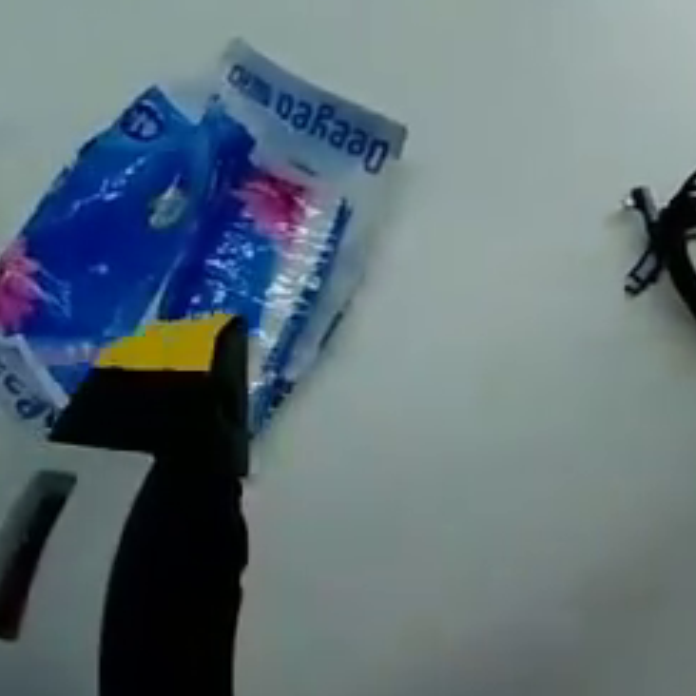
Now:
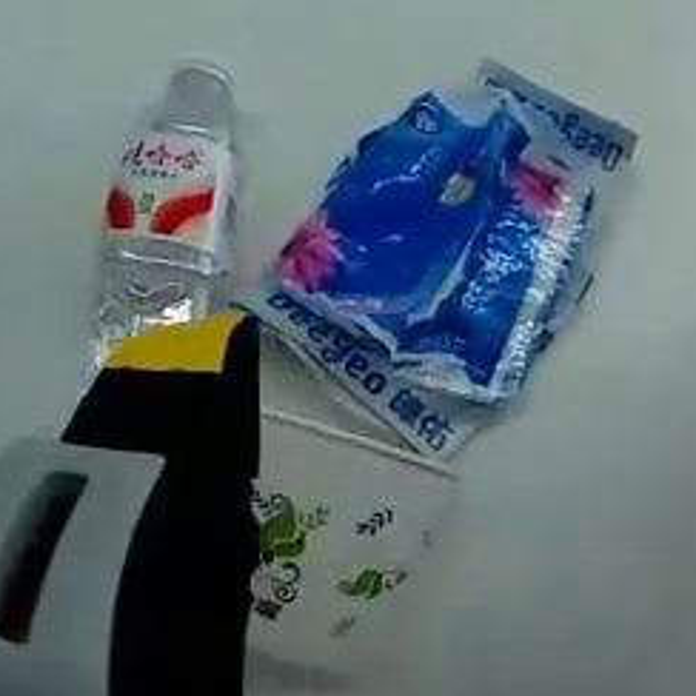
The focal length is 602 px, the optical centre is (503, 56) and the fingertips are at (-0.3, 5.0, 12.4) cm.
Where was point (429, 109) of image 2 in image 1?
[150, 108]
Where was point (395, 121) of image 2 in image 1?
[112, 125]
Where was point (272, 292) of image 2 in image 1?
out of view
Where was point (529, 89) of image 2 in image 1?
[277, 77]
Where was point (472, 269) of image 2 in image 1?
[174, 308]
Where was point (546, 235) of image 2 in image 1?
[282, 259]
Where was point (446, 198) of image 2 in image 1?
[156, 218]
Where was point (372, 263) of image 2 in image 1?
[73, 300]
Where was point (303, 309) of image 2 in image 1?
out of view
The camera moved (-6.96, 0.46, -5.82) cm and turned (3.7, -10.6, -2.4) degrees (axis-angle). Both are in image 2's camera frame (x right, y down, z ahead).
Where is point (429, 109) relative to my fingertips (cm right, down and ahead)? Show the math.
Same point in image 1: (150, 108)
Lens distortion: too large to triangulate
Estimated depth ~ 30.5 cm
Right of the camera = (x - centre x) * depth / focal length = (429 - 503) * 30.5 / 602 = -3.7 cm
Down from the camera = (y - centre y) * depth / focal length = (109 - 56) * 30.5 / 602 = 2.7 cm
From the fingertips = (right, down, depth) - fingertips = (-3.7, 2.7, 30.5) - (-0.3, 5.0, 12.4) = (-3.4, -2.3, 18.1) cm
Is that point where the fingertips would close? no
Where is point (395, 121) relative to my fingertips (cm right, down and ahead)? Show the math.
Same point in image 1: (112, 125)
Lens distortion: too large to triangulate
Estimated depth ~ 29.6 cm
Right of the camera = (x - centre x) * depth / focal length = (395 - 503) * 29.6 / 602 = -5.3 cm
Down from the camera = (y - centre y) * depth / focal length = (121 - 56) * 29.6 / 602 = 3.2 cm
From the fingertips = (right, down, depth) - fingertips = (-5.3, 3.2, 29.6) - (-0.3, 5.0, 12.4) = (-5.0, -1.8, 17.2) cm
Is that point where the fingertips would close? no
